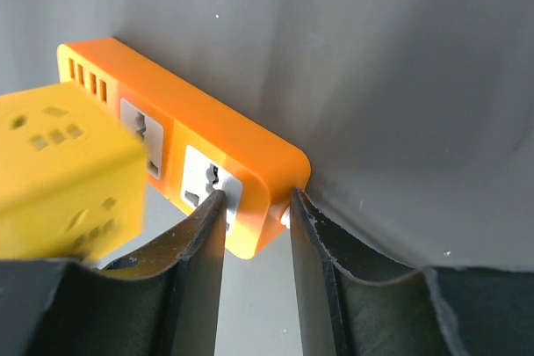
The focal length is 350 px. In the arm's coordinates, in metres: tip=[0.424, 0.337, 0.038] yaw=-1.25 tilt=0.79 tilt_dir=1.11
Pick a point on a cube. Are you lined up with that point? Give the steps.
Cube: at (61, 166)
Spot straight below the gripper: (259, 194)
Error right in the image ~ -0.042 m
Error up in the image ~ 0.022 m
Image right, in the arm's axes = (cos(yaw), sin(yaw)) = (cos(-1.25), sin(-1.25)) = (0.315, -0.949)
Image up, in the arm's axes = (-sin(yaw), cos(yaw)) = (0.949, 0.315)
Move = error right * image right + error up * image up = -0.042 * (0.315, -0.949) + 0.022 * (0.949, 0.315) = (0.008, 0.047) m
New position = tip + move = (0.424, 0.337) + (0.008, 0.047) = (0.432, 0.384) m
Distance to move = sqrt(0.008**2 + 0.047**2) = 0.048 m
Lined up (within 0.02 m)? 0.048 >= 0.02, so no
